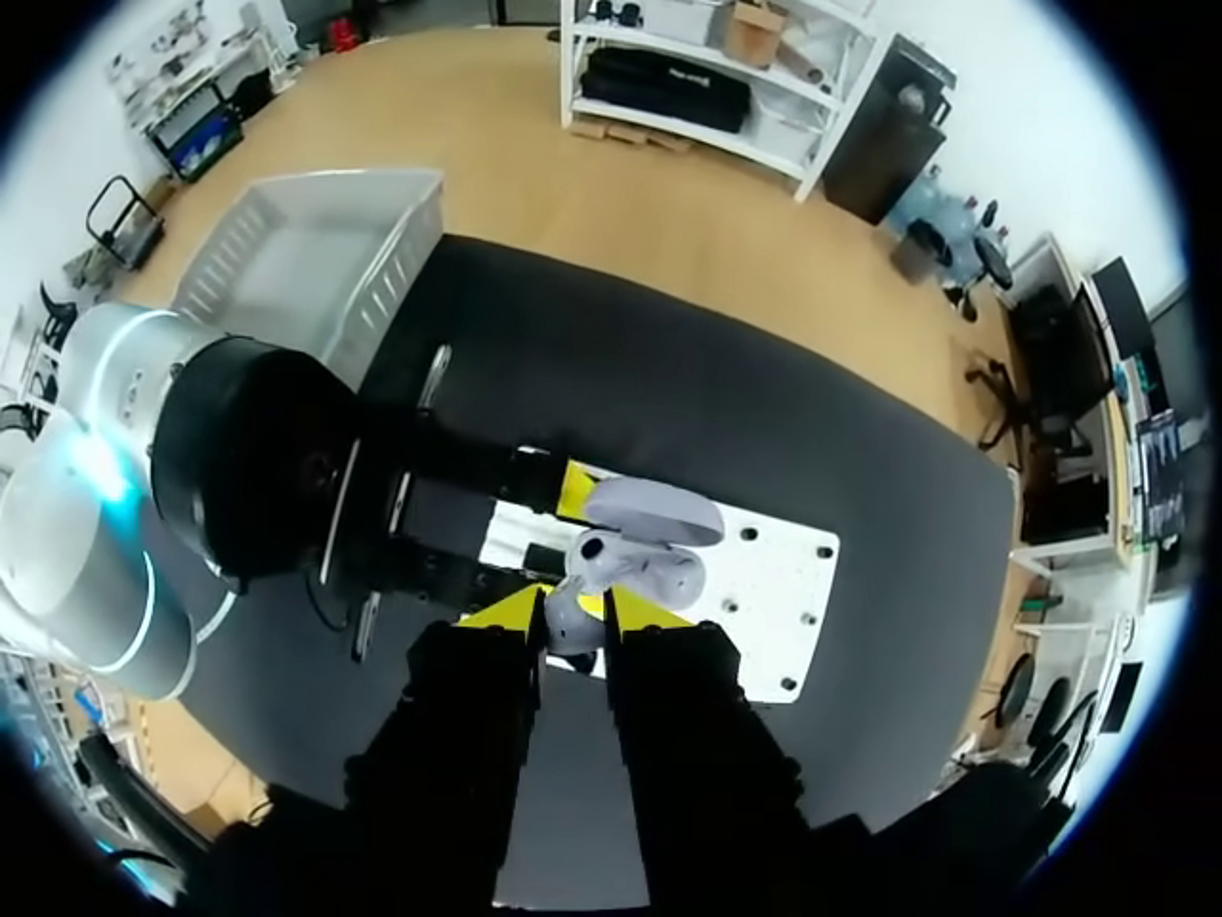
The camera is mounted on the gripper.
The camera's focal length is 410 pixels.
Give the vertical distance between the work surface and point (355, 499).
0.178 m.

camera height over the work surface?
0.317 m.

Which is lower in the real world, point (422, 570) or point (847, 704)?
Point (847, 704).

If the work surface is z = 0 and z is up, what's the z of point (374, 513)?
0.173 m.

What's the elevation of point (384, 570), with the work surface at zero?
0.170 m.

